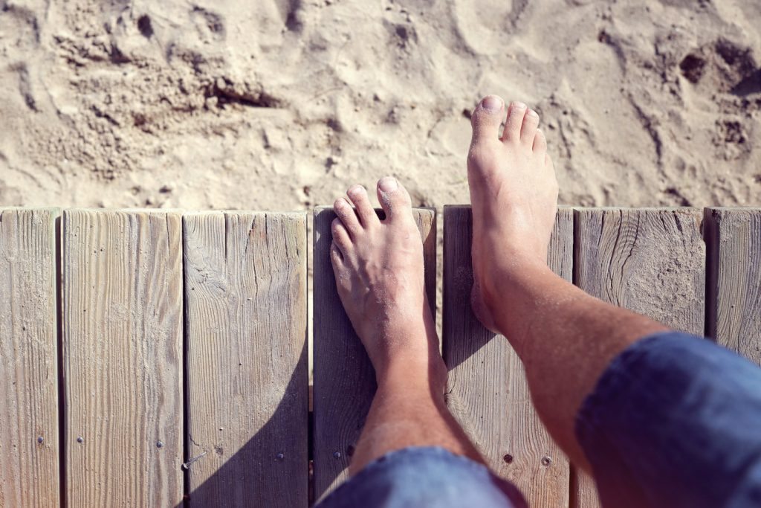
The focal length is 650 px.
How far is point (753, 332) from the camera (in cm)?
70.5
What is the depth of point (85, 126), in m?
0.925
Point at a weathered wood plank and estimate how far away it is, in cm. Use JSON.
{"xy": [345, 358], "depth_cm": 71.0}
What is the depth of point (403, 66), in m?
0.934
